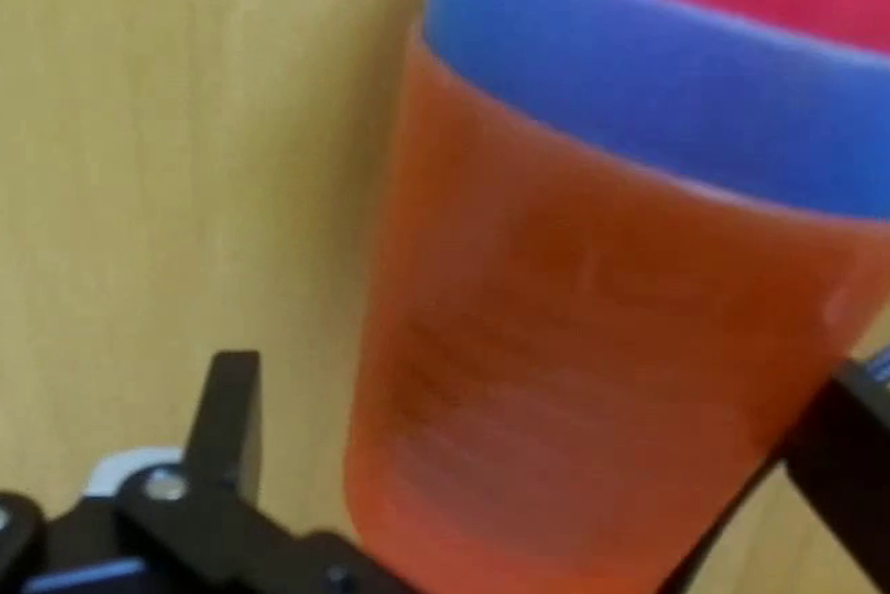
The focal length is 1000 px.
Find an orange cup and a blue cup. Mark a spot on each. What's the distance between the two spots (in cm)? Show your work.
Orange cup: at (618, 312), depth ≈ 13.9 cm
Blue cup: at (817, 124), depth ≈ 12.3 cm
Offset in the image plane ≈ 3.1 cm
Depth offset = 13.9 − 12.3 = 1.6 cm
Distance = √(offset in the image plane² + depth offset²) = √(3.1² + 1.6²) = 3.5 cm
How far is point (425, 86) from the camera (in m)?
0.151
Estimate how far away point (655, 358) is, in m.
0.141
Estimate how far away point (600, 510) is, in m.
0.157
